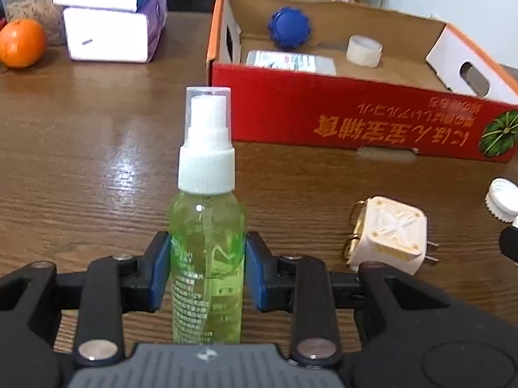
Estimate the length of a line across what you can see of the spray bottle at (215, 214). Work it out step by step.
Actual size ~ 2.7 cm
Edge pixels: (168, 216), (243, 214)
Size in the image = sqrt((243 - 168)**2 + (216 - 214)**2) = 75 px
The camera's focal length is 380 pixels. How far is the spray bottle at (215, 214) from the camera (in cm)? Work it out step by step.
Distance = focal length * actual size / size in the image = 380 * 2.7 / 75 = 13.7 cm
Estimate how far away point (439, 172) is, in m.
0.289
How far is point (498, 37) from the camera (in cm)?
86.8
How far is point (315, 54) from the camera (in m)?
0.456
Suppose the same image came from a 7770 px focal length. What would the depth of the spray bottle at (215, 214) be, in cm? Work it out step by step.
Distance = focal length * actual size / size in the image = 7770 * 2.7 / 75 = 279.7 cm
